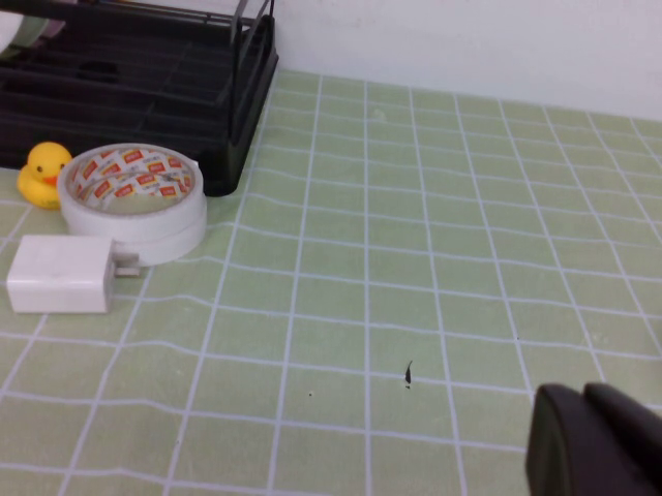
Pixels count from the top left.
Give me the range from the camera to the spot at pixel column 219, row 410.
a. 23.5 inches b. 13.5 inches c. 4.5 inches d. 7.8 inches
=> b. 13.5 inches
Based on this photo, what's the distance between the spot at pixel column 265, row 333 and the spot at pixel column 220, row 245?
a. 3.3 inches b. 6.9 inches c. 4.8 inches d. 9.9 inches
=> a. 3.3 inches
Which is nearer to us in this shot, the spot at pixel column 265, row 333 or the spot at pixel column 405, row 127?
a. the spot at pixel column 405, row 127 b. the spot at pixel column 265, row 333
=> b. the spot at pixel column 265, row 333
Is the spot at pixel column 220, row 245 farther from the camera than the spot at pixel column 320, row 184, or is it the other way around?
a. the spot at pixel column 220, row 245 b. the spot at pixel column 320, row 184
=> b. the spot at pixel column 320, row 184
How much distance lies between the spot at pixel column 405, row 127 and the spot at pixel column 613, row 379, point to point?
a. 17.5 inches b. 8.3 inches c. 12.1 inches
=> c. 12.1 inches
